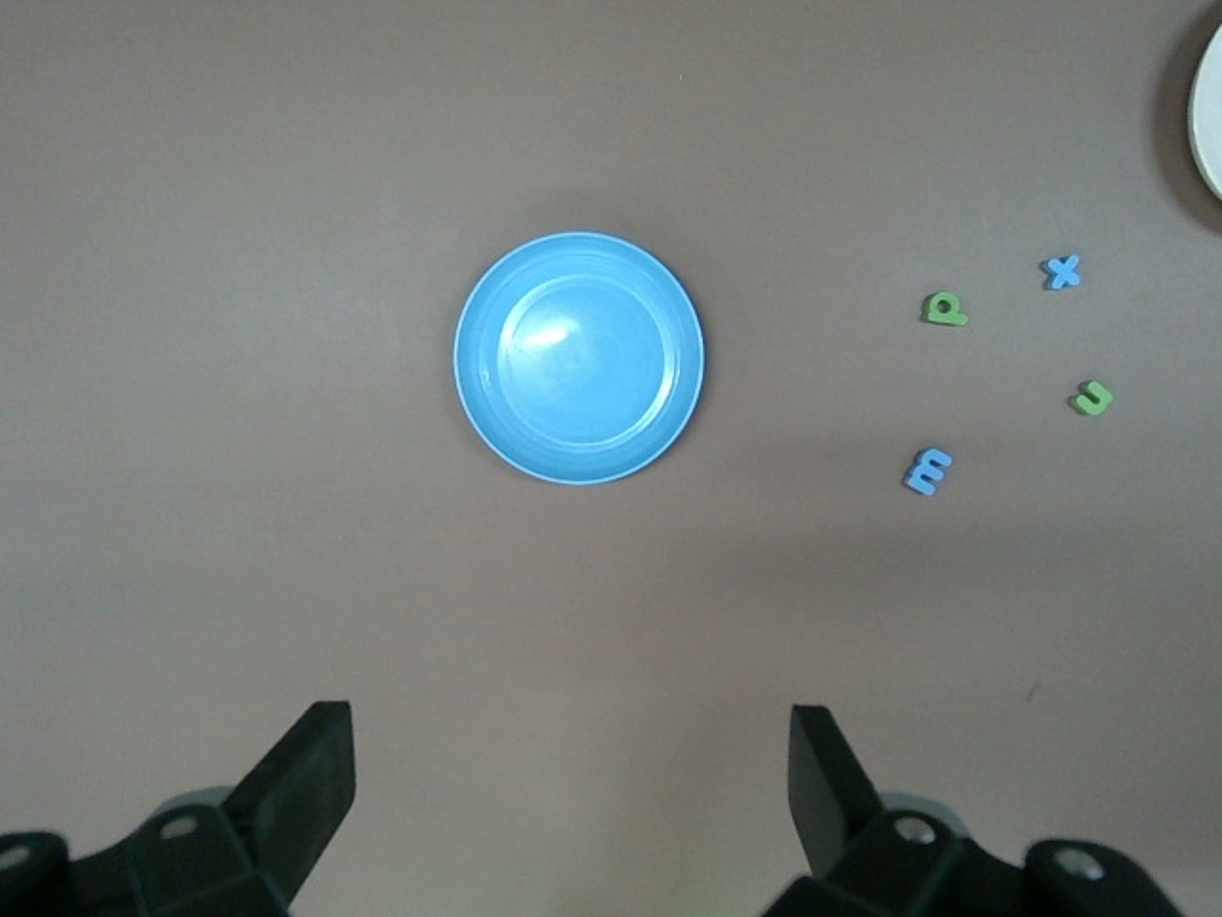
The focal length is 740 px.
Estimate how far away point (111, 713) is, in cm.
66.4
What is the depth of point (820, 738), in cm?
13.4
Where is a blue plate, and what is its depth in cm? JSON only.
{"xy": [579, 344], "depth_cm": 60.6}
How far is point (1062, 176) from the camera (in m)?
0.589
